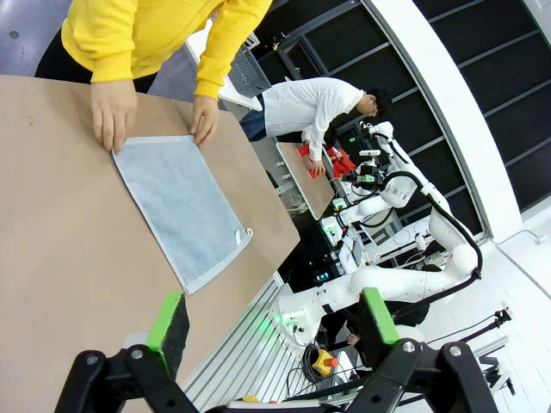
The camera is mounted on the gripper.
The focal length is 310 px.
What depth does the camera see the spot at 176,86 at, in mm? 2738 millimetres
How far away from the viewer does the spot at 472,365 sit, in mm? 81 millimetres
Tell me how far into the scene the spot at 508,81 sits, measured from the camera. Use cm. 327 centimetres
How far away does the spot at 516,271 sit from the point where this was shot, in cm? 295 centimetres
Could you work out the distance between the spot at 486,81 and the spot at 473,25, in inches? 33 inches
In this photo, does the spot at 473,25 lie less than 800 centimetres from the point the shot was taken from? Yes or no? yes
